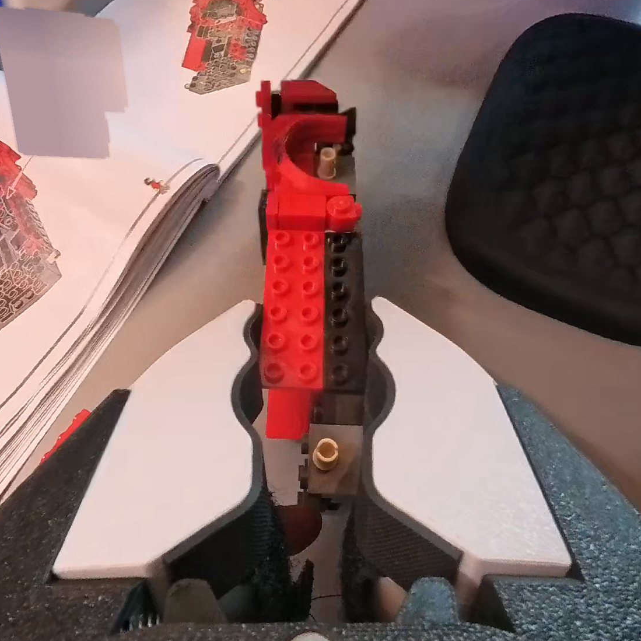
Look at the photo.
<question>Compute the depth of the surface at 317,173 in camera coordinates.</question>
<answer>Roughly 149 mm from the viewpoint.</answer>
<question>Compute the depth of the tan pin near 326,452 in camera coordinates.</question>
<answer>Roughly 110 mm from the viewpoint.</answer>
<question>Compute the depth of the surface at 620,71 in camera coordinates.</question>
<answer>Roughly 237 mm from the viewpoint.</answer>
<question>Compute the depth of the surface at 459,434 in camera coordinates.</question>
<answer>Roughly 83 mm from the viewpoint.</answer>
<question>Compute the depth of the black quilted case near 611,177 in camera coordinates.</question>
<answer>Roughly 208 mm from the viewpoint.</answer>
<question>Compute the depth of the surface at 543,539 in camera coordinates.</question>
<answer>Roughly 65 mm from the viewpoint.</answer>
